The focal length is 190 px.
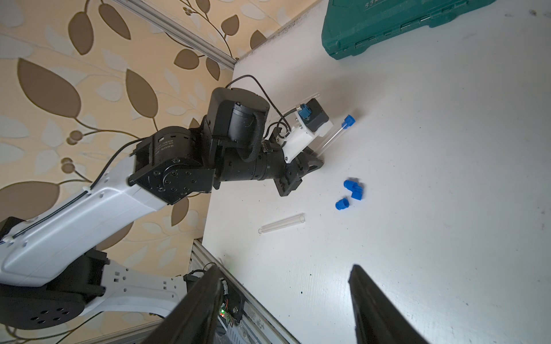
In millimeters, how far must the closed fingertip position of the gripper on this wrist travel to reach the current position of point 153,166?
205

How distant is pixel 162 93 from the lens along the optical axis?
2.216ft

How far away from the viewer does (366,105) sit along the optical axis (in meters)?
0.340

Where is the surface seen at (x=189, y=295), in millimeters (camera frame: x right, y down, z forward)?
(-35, 46, 75)

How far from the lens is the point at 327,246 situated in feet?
1.144

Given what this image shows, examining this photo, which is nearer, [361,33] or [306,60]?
[361,33]

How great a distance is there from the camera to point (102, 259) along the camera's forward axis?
346mm

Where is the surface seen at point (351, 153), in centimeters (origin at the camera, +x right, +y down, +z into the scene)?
(12.8, -2.6, 34.6)

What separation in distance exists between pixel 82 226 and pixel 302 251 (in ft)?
1.117

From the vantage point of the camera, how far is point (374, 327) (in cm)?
7.1

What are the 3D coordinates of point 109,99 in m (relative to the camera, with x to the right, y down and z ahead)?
(-0.520, -0.196, 0.588)

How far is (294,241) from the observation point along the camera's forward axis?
0.407 m

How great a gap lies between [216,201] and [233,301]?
1.034 feet

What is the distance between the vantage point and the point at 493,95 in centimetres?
22.5

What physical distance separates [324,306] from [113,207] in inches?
13.82

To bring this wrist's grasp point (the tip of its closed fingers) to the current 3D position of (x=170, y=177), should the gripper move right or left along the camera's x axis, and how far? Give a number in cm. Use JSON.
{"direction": "left", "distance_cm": 13.4}

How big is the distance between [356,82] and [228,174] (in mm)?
281

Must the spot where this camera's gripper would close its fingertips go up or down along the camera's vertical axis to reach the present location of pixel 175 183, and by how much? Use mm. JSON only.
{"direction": "up", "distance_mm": 34}

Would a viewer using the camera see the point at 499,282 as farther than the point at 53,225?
No

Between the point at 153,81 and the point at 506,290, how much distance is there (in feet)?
2.940

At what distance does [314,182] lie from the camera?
39.6 centimetres

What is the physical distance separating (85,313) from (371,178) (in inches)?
19.67

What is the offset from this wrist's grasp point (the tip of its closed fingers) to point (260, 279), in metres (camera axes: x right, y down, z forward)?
(-0.047, 0.199, 0.370)

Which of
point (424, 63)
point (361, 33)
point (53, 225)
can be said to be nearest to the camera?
point (53, 225)

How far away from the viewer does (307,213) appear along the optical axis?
39.3cm

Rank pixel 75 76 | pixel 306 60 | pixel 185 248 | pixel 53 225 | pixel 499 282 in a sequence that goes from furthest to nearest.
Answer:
pixel 185 248 > pixel 75 76 > pixel 306 60 > pixel 53 225 > pixel 499 282

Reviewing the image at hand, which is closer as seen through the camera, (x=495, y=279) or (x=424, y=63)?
(x=495, y=279)
